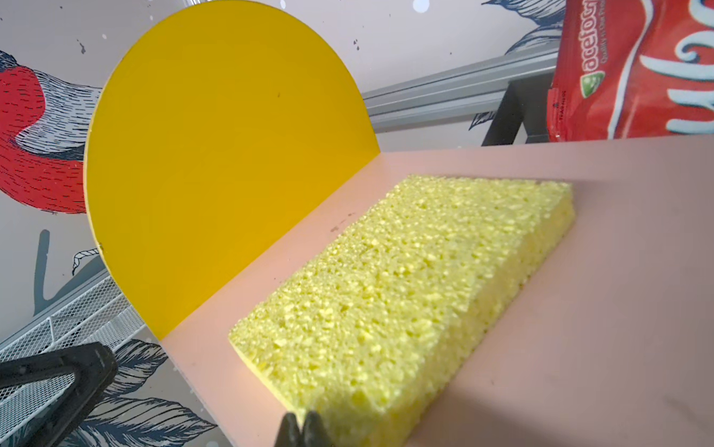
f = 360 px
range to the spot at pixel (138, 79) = 159 mm.
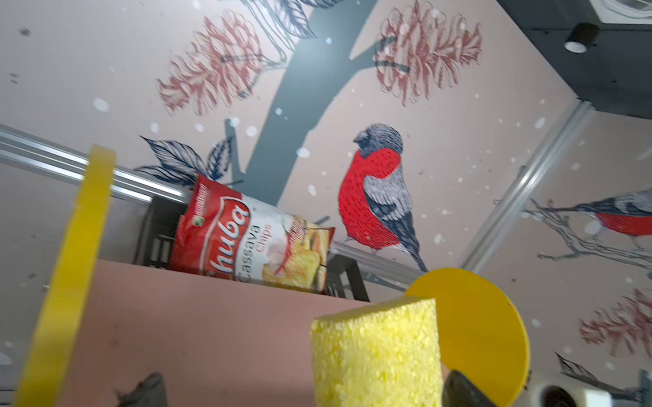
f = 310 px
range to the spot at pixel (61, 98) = 377 mm.
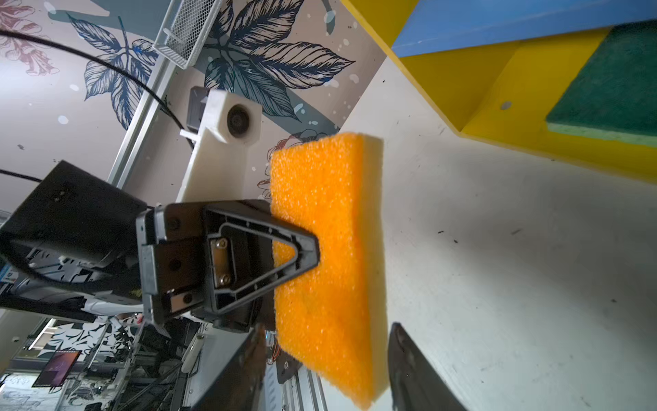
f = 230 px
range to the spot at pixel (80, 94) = 457 mm.
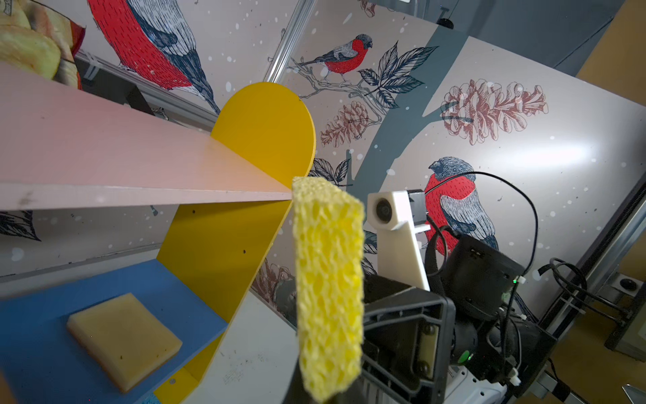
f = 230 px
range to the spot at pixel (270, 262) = 814 mm.
